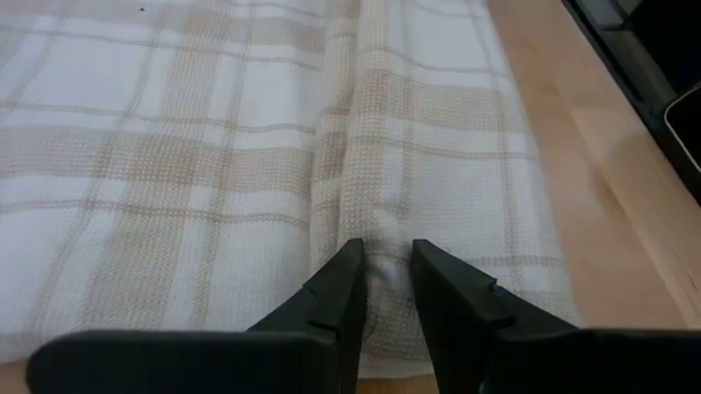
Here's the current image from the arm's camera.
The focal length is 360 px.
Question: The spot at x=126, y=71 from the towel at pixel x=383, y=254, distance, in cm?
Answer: 12.5 centimetres

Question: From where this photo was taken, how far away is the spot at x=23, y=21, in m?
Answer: 0.143 metres

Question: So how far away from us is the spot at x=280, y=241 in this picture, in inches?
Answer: 4.5 inches

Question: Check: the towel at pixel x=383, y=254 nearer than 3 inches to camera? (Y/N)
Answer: N

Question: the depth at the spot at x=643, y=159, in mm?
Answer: 179 millimetres

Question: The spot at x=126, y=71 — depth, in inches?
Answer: 5.5 inches

